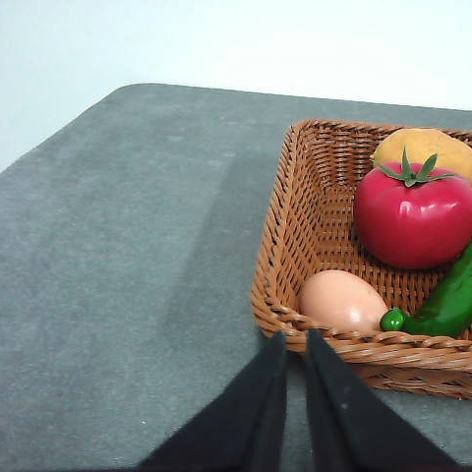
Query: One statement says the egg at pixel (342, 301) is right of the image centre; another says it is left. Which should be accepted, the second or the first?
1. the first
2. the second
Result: 1
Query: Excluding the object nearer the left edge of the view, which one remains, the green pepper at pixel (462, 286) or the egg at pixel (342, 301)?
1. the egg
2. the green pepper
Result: 2
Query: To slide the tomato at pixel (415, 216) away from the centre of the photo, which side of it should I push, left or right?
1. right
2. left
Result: 2
